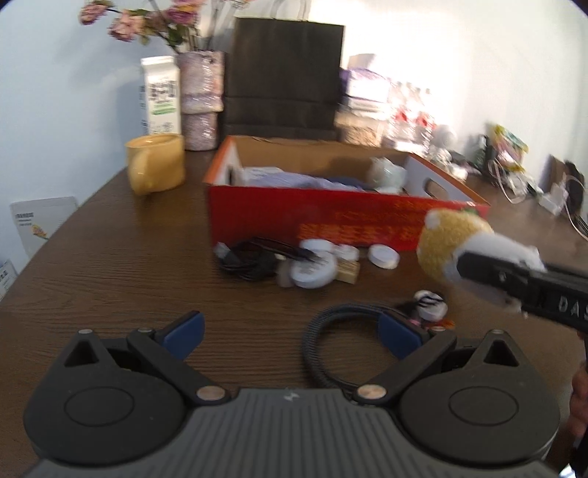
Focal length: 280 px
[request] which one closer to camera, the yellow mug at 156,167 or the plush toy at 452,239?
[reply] the plush toy
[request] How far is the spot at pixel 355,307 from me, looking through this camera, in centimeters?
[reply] 20.2 cm
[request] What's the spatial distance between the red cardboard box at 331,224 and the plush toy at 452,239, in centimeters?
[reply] 11.9 cm
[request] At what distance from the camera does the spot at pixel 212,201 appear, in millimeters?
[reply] 238 mm
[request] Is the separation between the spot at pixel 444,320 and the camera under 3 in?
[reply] no
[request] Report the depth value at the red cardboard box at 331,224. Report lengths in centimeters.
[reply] 26.5 cm
